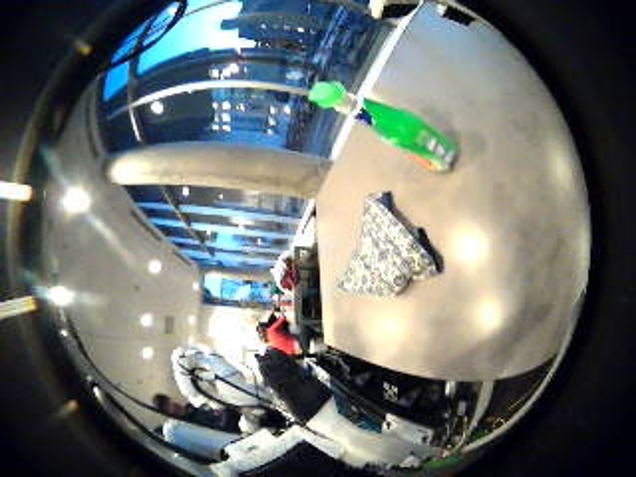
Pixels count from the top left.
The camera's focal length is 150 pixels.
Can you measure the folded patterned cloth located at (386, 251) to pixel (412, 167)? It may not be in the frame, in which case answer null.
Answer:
Roughly 0.216 m in a straight line.
